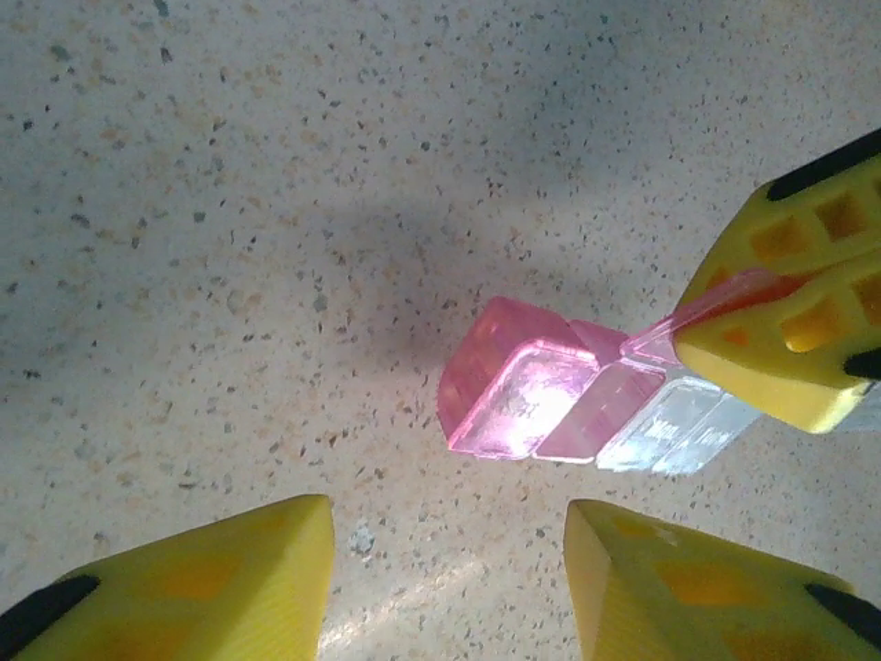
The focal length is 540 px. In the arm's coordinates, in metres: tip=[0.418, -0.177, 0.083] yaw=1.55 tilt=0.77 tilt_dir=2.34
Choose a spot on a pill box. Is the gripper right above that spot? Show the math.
Pill box: at (551, 400)
Spot straight below the gripper: (308, 460)
Offset right in the image ≈ 0.045 m
Offset up in the image ≈ 0.019 m
Image right, in the arm's axes = (cos(yaw), sin(yaw)) = (cos(1.55), sin(1.55)) = (0.021, 1.000)
Image up, in the arm's axes = (-sin(yaw), cos(yaw)) = (-1.000, 0.021)
Move = offset right * image right + offset up * image up = 0.045 * (0.021, 1.000) + 0.019 * (-1.000, 0.021) = (-0.018, 0.045) m
Goal = tip + move = (0.418, -0.177) + (-0.018, 0.045) = (0.400, -0.132) m
Distance to move = sqrt((-0.018)^2 + 0.045^2) = 0.048 m
Lined up (within 0.02 m)? 0.048 >= 0.02, so no
